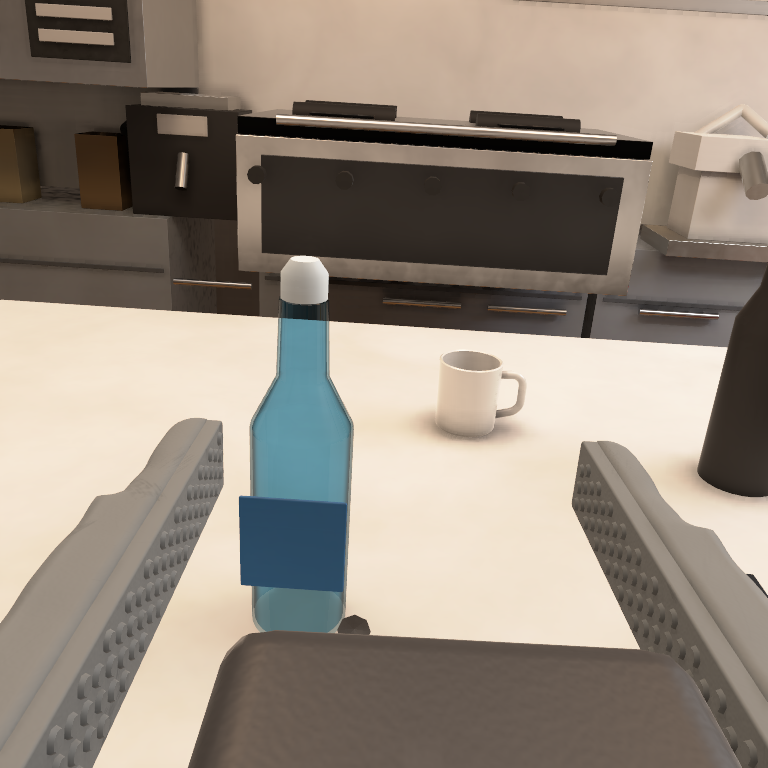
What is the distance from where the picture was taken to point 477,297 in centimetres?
243.6

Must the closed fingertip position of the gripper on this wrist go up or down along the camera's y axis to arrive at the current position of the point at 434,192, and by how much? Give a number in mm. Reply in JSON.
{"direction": "up", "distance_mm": 450}

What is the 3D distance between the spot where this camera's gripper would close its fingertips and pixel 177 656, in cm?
47.9

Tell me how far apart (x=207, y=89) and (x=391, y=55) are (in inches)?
24.88

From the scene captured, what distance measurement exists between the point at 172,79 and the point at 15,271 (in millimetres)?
858

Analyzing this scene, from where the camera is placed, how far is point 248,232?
1.758 m

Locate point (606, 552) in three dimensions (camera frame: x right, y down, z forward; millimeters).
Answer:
(43, 33, 141)

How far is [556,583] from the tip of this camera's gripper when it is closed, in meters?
0.568

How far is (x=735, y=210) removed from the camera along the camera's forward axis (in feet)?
7.417

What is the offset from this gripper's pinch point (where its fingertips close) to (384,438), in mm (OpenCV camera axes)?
(-3, 53, 778)

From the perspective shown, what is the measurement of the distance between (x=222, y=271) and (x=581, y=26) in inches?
77.51

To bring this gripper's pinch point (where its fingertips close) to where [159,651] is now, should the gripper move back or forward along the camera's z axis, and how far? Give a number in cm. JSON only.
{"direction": "forward", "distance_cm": 40.8}

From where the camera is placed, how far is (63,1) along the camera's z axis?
1.901 m

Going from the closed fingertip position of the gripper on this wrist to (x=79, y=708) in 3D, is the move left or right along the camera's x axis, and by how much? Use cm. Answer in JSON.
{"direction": "left", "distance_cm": 4.1}

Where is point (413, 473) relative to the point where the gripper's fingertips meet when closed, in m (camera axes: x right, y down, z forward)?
(0.031, 0.088, 0.697)

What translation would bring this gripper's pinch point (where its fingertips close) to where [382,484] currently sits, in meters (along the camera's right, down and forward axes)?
(-0.005, 0.097, 0.669)

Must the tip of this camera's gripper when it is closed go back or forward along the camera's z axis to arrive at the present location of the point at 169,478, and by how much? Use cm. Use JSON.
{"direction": "back", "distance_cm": 3.2}

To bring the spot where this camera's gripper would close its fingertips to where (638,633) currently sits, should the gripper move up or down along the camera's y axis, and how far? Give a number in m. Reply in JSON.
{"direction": "down", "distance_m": 0.025}

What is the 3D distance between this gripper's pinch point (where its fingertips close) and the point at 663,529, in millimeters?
61

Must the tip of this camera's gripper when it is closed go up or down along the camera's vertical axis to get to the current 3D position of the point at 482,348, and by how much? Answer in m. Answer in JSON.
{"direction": "up", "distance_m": 0.082}
